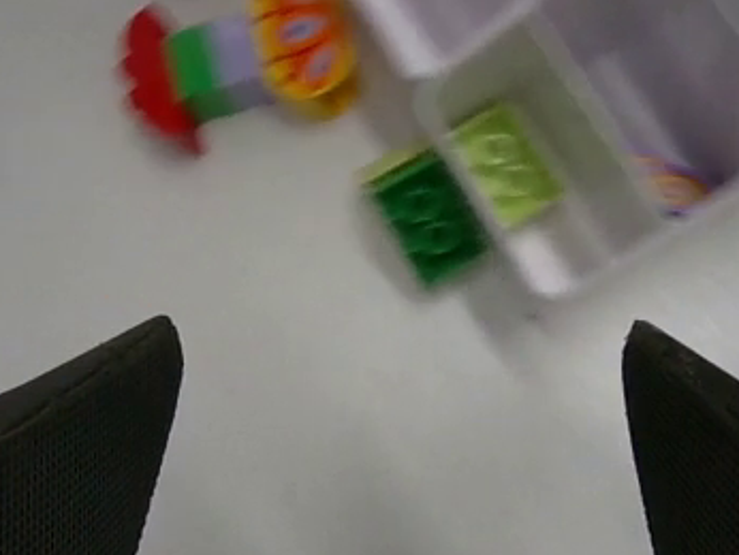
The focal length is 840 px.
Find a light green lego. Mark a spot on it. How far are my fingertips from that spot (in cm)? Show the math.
Where the fingertips would meet: pixel (398, 340), depth ≈ 14.9 cm
Light green lego: pixel (505, 163), depth ≈ 35.6 cm
Ahead = object depth − fingertip depth = 35.6 − 14.9 = 20.7 cm
Right of the fingertips ≈ 3.6 cm
Down from the fingertips ≈ -5.2 cm
Straight-line distance = √(ahead² + right² + down²) = √(20.7² + 3.6² + (-5.2)²) = 21.6 cm
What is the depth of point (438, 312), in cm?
36.8
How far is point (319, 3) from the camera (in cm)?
36.6
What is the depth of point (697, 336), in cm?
36.1
